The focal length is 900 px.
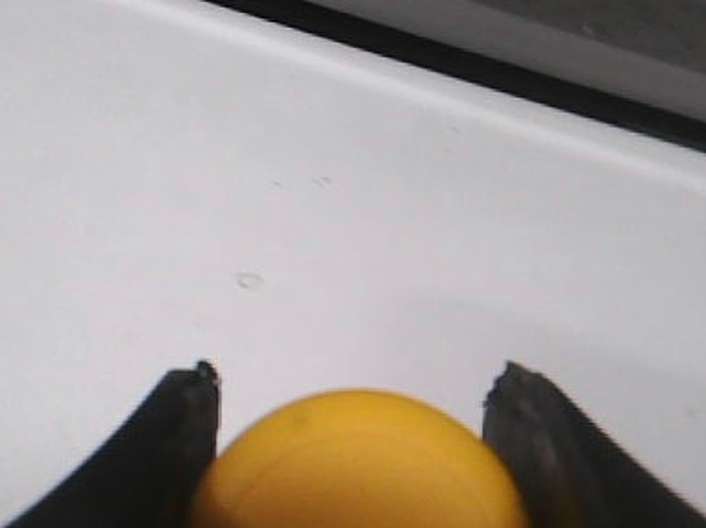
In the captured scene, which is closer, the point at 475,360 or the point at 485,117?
the point at 475,360

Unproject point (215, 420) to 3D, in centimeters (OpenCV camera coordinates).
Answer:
(-1.8, 2.0, 12.0)

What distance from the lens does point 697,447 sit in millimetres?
349

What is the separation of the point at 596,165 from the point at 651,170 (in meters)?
0.025

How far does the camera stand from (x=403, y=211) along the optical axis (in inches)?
14.48

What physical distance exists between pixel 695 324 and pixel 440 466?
0.970ft

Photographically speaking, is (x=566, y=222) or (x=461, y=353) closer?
(x=461, y=353)

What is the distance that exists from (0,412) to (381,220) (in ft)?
0.517

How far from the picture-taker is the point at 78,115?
36.5 centimetres

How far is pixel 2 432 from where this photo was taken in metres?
0.319

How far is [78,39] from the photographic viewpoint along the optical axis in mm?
377

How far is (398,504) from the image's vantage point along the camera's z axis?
0.323 feet

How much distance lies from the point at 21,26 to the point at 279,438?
32.5 cm

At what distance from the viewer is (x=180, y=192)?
35.9cm

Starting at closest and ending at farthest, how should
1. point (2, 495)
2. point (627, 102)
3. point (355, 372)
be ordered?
1. point (2, 495)
2. point (355, 372)
3. point (627, 102)

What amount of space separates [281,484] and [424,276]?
0.263 m

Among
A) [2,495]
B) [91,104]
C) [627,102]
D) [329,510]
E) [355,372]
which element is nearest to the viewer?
[329,510]

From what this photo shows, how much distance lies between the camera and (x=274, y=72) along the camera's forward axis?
38.3cm

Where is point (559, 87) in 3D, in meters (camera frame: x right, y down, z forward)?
(0.091, -0.078, 0.395)

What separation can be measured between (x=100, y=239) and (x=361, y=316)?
0.342 ft

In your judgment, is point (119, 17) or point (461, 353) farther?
point (119, 17)

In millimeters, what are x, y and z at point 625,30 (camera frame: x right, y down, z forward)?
(100, -86, 329)

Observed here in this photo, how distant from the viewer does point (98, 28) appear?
1.246 feet
